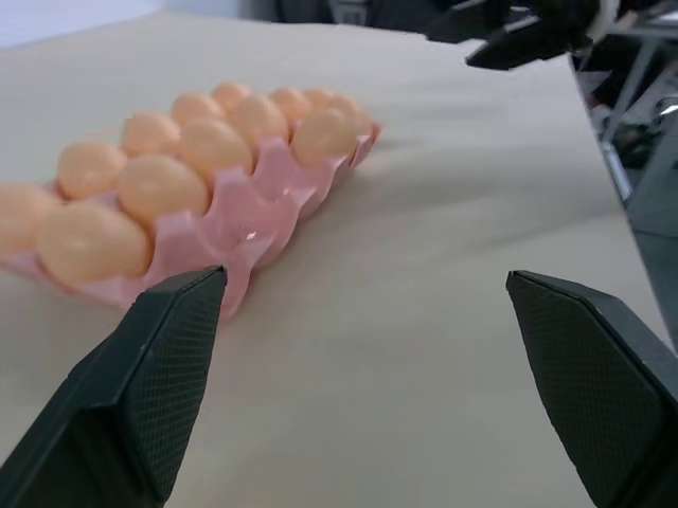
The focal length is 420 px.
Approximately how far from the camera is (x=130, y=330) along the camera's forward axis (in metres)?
0.07

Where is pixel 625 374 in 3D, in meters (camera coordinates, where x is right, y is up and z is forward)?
(0.044, -0.018, 0.063)

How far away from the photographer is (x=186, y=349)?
0.249 ft

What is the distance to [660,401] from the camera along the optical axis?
0.06m

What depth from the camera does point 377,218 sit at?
26.6cm

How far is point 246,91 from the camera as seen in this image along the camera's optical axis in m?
0.27

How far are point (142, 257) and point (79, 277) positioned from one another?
0.079 ft

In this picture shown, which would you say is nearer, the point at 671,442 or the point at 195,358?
the point at 671,442

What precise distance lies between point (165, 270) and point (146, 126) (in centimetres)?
9.4

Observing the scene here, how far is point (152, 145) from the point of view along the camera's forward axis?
8.80 inches

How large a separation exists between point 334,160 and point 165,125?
95mm

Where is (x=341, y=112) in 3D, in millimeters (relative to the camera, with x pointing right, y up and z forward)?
(2, 88, 255)

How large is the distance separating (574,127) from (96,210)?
0.41 meters

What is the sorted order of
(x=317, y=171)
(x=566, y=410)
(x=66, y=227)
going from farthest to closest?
(x=317, y=171) → (x=66, y=227) → (x=566, y=410)

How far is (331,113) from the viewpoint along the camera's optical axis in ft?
0.83

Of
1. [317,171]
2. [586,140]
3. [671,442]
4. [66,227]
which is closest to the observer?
[671,442]

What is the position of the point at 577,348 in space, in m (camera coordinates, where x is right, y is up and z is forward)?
(0.043, -0.017, 0.074)

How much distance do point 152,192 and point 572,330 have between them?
170mm

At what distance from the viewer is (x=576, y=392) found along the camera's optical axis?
74mm

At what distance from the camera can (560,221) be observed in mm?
265

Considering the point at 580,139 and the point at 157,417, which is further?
the point at 580,139

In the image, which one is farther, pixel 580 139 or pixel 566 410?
pixel 580 139

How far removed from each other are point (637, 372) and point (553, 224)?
0.23 metres
